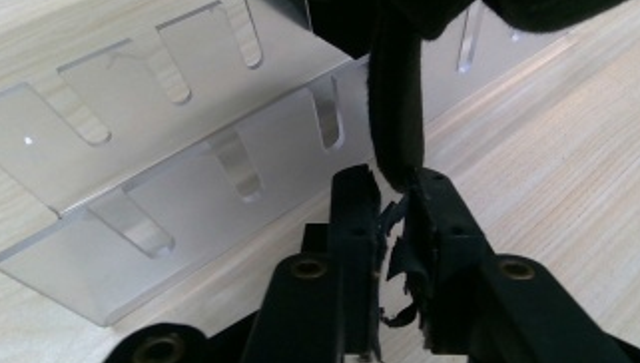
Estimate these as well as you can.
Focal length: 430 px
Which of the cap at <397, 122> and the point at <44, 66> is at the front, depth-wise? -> The cap at <397, 122>.
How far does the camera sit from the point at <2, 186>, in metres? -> 0.225 metres.
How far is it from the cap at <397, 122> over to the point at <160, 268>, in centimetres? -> 11.6 centimetres.
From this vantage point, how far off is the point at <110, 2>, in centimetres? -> 30.3 centimetres.
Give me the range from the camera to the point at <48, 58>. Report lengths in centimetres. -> 27.5 centimetres.
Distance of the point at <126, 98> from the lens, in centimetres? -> 18.1 centimetres.
